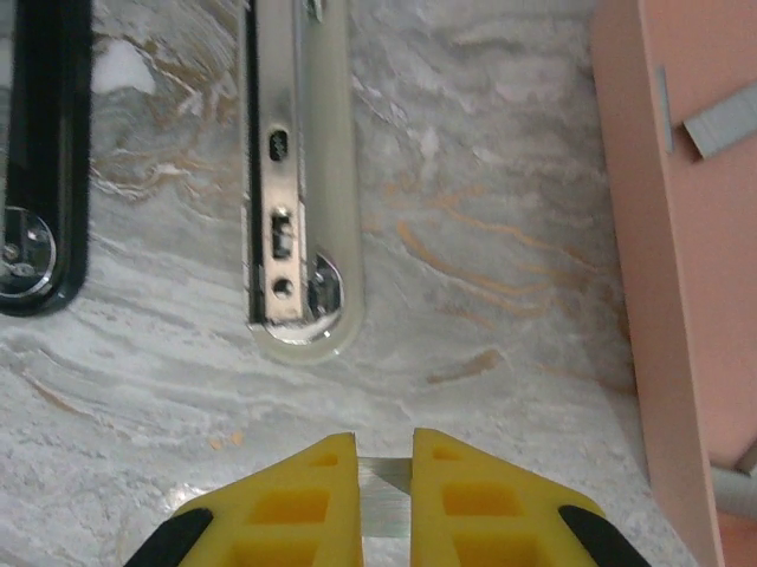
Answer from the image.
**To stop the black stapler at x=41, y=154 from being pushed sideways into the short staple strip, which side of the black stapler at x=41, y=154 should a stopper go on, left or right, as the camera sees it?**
right

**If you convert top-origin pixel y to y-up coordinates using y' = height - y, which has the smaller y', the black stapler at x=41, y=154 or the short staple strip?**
the short staple strip

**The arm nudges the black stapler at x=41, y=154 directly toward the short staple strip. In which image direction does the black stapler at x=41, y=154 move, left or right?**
right

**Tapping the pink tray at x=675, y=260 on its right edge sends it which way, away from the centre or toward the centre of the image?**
toward the centre

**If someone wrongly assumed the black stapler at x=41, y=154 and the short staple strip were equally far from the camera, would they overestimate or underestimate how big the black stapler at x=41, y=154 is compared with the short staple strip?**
underestimate

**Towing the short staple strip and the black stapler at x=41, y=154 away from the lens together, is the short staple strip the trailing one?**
yes

